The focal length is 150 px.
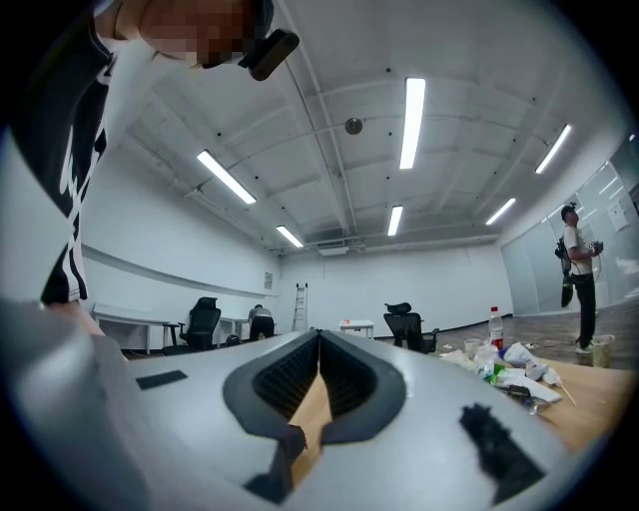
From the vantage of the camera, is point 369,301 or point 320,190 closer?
point 320,190

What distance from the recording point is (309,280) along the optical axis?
17.279ft

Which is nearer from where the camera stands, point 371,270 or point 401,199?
point 401,199

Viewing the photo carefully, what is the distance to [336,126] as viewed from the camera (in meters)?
1.433

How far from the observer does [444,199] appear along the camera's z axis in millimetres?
3177

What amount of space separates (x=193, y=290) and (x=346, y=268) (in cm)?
431.4

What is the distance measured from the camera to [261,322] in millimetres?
2416

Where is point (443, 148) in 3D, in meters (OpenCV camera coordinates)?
(2.343, -2.088, 2.034)

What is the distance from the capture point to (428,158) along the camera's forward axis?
2313 mm

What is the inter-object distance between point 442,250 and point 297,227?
15.638ft

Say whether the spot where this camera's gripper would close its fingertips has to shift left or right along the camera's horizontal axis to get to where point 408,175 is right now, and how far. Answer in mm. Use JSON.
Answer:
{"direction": "right", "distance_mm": 1903}

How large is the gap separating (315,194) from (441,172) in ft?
9.657

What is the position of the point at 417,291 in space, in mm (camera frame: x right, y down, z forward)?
(2935, 1076, 4087)

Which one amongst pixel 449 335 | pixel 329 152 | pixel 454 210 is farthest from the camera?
pixel 454 210

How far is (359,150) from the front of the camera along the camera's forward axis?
2.311 metres

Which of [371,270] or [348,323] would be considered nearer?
[348,323]

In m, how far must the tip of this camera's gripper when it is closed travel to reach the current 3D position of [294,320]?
5.314

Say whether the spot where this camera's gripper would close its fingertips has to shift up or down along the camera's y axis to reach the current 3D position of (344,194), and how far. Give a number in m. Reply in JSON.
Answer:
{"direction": "up", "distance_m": 1.516}

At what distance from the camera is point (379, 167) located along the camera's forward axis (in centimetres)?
265.1

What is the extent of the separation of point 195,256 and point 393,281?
17.370 ft

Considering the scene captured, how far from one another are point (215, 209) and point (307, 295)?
3813 millimetres

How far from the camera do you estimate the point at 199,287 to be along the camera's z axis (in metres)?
2.724

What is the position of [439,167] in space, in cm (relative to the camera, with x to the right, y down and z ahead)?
(253.5, -192.7, 245.7)

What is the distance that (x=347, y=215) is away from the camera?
4090mm

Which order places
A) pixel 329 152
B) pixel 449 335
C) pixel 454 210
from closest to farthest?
pixel 329 152
pixel 449 335
pixel 454 210

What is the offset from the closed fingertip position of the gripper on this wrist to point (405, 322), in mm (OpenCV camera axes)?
(991, 721, 1440)

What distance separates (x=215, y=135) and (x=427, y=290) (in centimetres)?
618.2
